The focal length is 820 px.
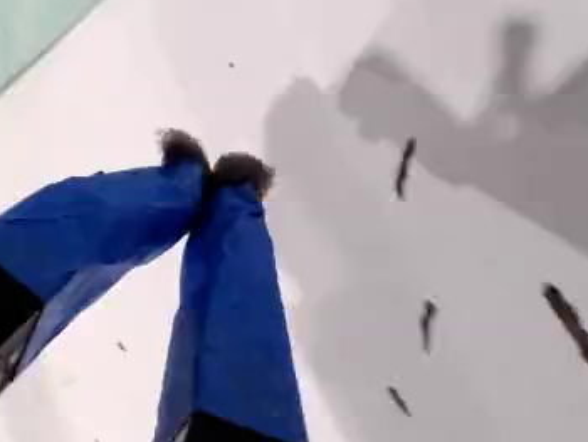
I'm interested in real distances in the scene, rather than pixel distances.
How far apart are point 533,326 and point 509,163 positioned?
29mm

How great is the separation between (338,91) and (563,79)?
1.85 inches

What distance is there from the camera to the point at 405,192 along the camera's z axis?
16.7 cm

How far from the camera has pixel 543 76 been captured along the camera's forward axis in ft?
0.482

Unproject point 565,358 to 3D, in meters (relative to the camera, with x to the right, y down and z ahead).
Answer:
(0.046, 0.024, 0.148)

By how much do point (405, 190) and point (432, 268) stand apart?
16 millimetres

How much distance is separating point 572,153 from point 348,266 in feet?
0.170

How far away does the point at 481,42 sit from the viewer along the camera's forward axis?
154 millimetres

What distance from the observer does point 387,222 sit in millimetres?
170

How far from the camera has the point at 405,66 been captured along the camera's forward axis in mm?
164

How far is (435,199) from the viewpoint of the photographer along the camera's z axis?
163 millimetres

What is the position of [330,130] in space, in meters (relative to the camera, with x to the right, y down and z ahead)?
(0.007, -0.019, 0.178)

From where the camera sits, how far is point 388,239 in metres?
0.170

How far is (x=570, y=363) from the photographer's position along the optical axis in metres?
0.148

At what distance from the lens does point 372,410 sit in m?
0.178

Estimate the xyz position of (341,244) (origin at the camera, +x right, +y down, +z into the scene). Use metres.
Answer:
(0.010, 0.005, 0.179)
